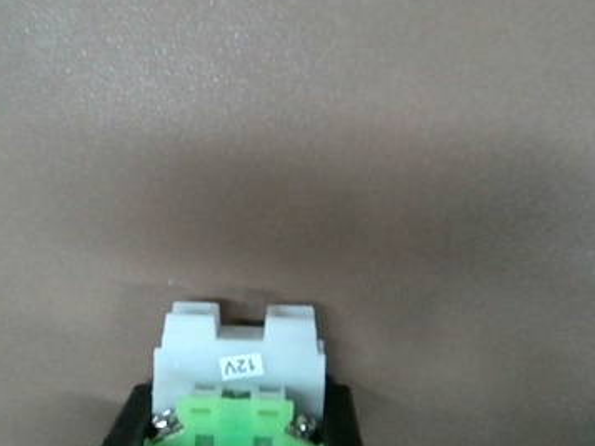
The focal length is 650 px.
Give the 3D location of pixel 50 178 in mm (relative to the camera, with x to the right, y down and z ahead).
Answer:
(-60, -11, 156)

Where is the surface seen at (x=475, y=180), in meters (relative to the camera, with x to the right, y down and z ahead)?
(0.043, -0.010, 0.156)

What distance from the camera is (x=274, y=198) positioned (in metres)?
0.157

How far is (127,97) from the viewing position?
0.503 feet

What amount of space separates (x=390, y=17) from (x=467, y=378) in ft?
0.296

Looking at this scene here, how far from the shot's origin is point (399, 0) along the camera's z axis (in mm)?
150

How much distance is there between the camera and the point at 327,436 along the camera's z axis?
138 millimetres

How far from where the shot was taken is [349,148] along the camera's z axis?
15.5cm

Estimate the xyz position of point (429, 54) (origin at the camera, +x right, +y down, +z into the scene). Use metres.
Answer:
(0.031, -0.040, 0.152)

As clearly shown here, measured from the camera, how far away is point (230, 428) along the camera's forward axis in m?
0.135

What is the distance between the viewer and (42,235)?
0.158 meters

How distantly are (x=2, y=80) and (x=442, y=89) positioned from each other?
4.17 inches

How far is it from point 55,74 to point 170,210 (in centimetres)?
4.3

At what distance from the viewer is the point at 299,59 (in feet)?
0.500

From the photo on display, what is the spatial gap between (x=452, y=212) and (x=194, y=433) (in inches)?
3.08

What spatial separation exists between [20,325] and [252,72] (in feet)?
0.281

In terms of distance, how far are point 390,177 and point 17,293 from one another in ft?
0.318

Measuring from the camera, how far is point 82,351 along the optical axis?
0.532ft
